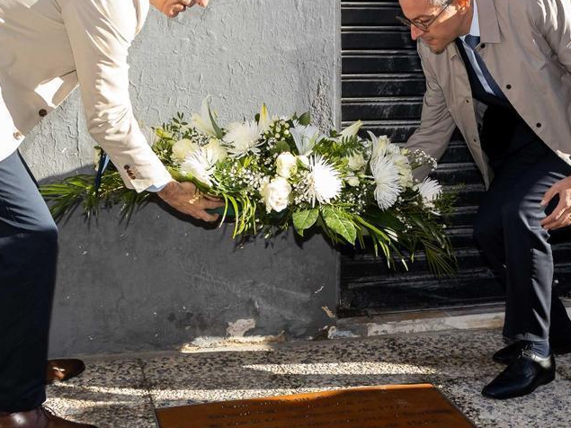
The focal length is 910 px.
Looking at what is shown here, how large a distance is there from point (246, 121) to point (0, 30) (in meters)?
1.30

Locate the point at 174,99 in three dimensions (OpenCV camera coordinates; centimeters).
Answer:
(-51, -53, 422)

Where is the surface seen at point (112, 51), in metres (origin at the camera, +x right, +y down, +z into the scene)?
(-0.55, -0.52, 2.88)

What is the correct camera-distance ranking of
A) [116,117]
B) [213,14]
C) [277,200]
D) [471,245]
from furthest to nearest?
[471,245] → [213,14] → [277,200] → [116,117]

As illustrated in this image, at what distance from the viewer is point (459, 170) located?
484cm

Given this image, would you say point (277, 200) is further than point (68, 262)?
No

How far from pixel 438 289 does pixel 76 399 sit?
2.08 metres

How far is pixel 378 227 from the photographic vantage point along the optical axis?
12.4ft

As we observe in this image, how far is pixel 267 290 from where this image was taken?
14.7 ft

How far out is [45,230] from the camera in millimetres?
3082

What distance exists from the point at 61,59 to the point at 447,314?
2623 mm

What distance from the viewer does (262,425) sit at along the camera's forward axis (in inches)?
137

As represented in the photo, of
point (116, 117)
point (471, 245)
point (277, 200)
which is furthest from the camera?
point (471, 245)

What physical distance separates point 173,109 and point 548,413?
2.09 m

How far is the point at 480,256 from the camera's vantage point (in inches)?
195

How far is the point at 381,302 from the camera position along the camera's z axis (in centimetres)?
485

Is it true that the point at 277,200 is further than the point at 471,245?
No

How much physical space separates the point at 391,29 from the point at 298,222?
1485 mm

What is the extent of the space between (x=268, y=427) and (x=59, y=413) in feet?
2.75

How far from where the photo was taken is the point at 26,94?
3.11 metres

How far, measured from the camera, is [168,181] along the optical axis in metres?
3.27

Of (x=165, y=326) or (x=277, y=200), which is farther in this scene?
(x=165, y=326)

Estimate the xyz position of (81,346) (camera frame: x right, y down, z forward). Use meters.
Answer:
(-0.96, 0.62, 4.29)
